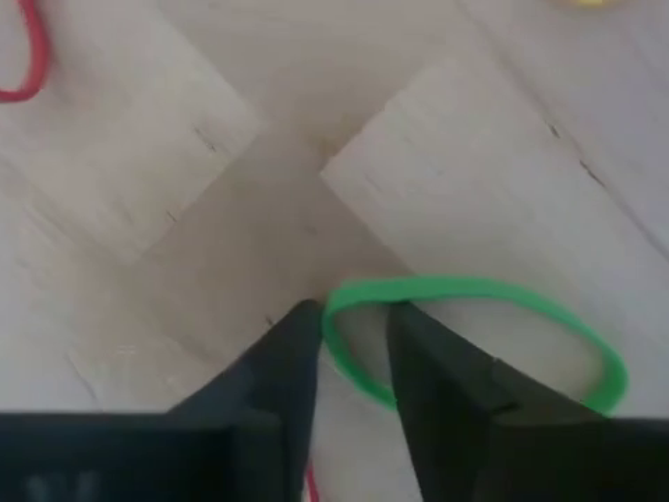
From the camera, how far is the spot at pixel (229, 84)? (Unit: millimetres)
approx. 87 millimetres
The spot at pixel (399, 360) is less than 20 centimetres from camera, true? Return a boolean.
true
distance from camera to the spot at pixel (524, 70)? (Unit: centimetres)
approx. 9.2 centimetres
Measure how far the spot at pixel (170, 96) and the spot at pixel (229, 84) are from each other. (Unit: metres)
approx. 0.012 metres
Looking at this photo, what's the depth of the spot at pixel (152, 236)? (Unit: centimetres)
approx. 8.8 centimetres
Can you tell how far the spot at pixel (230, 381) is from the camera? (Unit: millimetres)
approx. 65 millimetres
